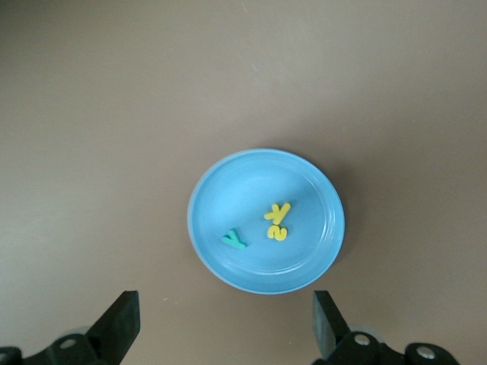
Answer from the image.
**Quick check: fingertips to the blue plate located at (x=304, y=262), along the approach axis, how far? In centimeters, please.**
Approx. 22.4 cm.

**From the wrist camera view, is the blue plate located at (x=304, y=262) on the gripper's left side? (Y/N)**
N.

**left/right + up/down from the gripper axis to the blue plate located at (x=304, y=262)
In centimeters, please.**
Right by 8.8 cm and down by 6.0 cm.

